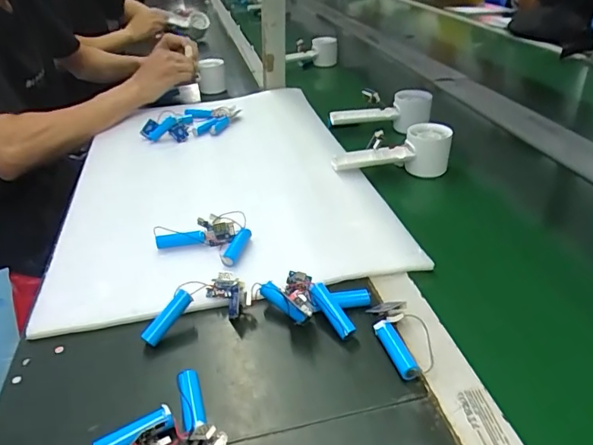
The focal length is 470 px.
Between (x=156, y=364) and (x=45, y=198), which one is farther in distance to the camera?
(x=45, y=198)

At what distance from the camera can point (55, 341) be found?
395mm

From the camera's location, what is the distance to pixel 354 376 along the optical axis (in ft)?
1.176

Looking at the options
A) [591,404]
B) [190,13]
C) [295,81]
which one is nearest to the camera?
[591,404]

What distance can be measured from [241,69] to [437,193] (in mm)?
485

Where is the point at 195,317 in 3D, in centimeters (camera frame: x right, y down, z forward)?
(-8.9, 8.3, 41.9)

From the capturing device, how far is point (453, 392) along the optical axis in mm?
337

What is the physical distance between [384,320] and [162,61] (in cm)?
69.1

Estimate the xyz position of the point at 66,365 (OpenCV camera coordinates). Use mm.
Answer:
(-186, 115, 383)

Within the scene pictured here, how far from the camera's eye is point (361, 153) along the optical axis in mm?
640

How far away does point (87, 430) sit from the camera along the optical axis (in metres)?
0.325

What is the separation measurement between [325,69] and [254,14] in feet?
3.538

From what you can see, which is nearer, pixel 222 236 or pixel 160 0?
pixel 222 236

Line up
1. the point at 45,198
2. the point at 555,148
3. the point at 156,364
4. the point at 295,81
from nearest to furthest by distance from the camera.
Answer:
the point at 156,364
the point at 555,148
the point at 45,198
the point at 295,81

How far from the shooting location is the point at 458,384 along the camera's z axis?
1.122 ft

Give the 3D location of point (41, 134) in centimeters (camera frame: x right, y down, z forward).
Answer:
(-37.7, -12.9, 70.1)

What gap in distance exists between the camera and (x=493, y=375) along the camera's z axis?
2.205 feet

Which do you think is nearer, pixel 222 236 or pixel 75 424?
pixel 75 424

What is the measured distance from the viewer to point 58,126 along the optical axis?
2.403 feet

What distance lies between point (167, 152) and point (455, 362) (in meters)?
0.517

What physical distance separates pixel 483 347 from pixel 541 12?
44.24 inches

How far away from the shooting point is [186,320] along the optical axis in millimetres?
416

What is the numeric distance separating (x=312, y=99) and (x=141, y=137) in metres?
0.579
